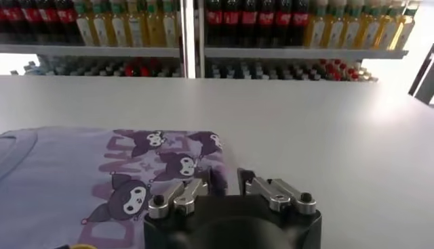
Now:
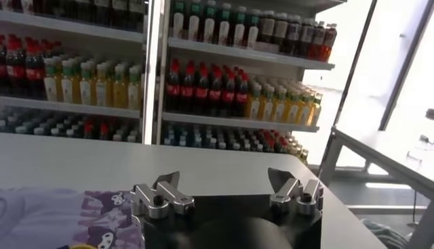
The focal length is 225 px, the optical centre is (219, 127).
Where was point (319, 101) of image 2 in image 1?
[412, 12]
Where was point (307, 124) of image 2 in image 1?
[390, 48]
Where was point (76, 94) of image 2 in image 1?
[111, 35]
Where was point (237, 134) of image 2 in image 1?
[293, 69]
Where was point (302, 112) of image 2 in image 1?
[384, 32]
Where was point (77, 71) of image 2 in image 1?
[107, 7]
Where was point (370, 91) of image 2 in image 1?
out of view
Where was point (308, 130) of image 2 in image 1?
[390, 56]
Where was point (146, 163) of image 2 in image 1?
[189, 97]
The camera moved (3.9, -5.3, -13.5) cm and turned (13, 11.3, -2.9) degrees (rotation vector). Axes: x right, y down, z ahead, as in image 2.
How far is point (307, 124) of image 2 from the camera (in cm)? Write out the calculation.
In image 1: (390, 48)
Lens distortion: small
With the camera's turn undone = (390, 48) rotated by (-13, -11.3, 2.9) degrees = (325, 114)
Shift in x = 325 − 307 = 18 px
Pixels from centre = 325 − 219 = 106 px
Depth = (focal length × move right − pixels from centre × move ahead) ÷ shift = (225 × 3.9 − 106 × (-13.5)) ÷ 18 = (877.5 − (-1431)) ÷ 18 = 2308.5 ÷ 18 = 128.2 cm
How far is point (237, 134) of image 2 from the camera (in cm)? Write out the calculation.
In image 1: (293, 69)
Lens distortion: small
With the camera's turn undone = (293, 69) rotated by (-13, -11.3, 2.9) degrees = (246, 125)
Shift in x = 246 − 237 = 9 px, too small to triangulate
Estimated depth ≈ 140.3 cm
